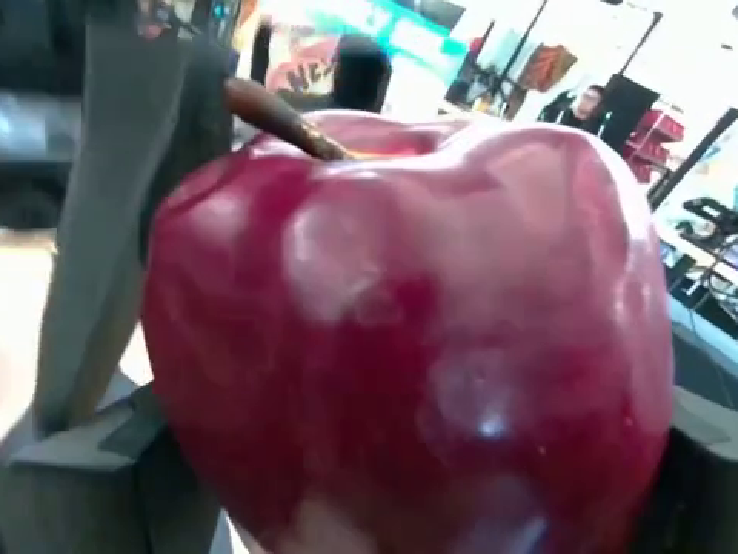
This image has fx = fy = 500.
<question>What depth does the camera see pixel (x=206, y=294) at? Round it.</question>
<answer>6 cm</answer>
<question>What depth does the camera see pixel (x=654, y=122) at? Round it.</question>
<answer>315 cm</answer>
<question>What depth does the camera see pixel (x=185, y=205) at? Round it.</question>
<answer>7 cm</answer>
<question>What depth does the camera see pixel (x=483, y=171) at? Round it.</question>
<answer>6 cm</answer>
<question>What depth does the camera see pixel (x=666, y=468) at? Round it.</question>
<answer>7 cm</answer>
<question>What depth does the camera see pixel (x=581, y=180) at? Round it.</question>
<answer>7 cm</answer>
